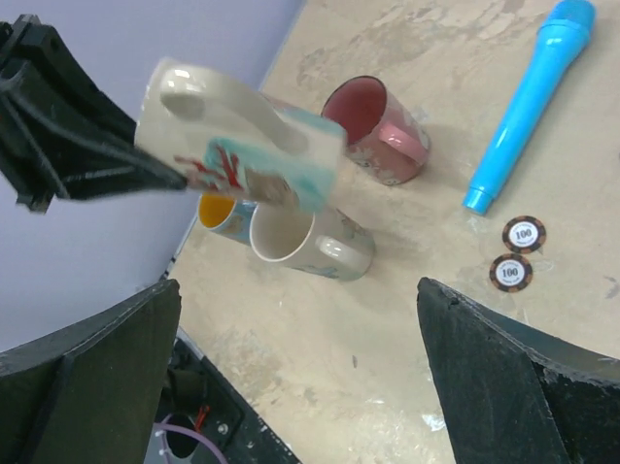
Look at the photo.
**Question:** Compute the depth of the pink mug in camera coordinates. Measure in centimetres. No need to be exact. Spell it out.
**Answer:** Forty-four centimetres

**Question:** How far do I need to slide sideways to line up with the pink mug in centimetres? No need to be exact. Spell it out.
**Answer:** Right: ten centimetres

